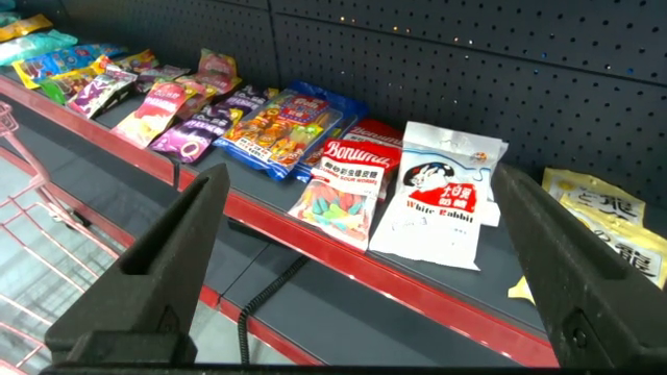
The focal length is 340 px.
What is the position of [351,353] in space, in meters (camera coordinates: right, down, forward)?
(0.043, 0.368, 0.758)

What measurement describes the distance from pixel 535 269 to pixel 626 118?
1.688ft

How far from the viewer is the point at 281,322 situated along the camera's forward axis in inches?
31.88

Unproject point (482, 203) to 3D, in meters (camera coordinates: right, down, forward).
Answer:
(0.201, 0.020, 0.458)

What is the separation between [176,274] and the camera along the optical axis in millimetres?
83

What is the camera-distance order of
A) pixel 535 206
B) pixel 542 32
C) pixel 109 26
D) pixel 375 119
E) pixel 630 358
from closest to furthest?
pixel 630 358 → pixel 535 206 → pixel 542 32 → pixel 375 119 → pixel 109 26

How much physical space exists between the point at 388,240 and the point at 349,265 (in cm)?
6.4

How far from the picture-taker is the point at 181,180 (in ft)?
1.954

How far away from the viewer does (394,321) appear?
31.57 inches

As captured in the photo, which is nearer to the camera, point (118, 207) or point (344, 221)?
point (344, 221)

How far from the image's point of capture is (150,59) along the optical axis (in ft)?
2.941

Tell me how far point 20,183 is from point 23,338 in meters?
0.604

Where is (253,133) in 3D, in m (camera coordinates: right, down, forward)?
(-0.137, -0.095, 0.593)

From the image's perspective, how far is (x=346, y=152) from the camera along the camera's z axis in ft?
1.738

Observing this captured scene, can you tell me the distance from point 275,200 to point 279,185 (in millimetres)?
32

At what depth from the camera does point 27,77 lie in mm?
796

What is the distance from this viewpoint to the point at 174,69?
0.858m

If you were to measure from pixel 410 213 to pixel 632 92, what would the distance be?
32.8cm

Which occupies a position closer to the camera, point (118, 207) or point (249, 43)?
point (249, 43)

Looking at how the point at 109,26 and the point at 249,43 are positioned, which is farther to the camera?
the point at 109,26

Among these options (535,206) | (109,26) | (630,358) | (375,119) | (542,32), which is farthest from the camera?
(109,26)

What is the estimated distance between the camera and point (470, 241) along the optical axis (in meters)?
0.438

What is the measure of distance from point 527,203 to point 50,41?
1260 mm
